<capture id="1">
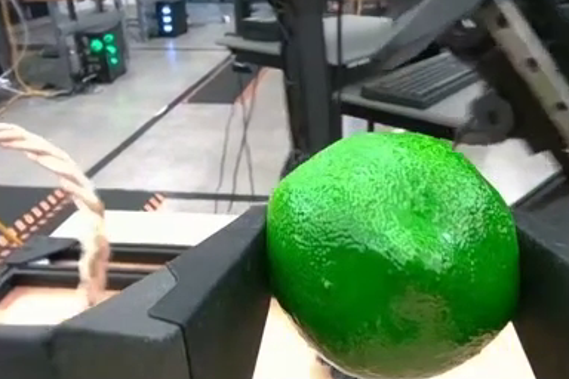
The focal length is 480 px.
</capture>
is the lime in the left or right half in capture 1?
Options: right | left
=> right
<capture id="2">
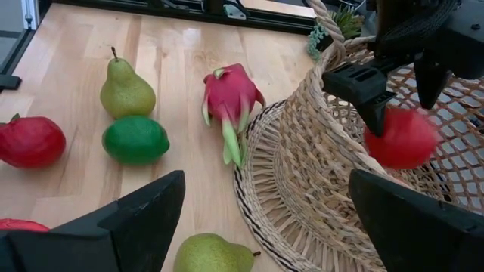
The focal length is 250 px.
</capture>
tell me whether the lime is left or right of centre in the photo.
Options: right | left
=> left
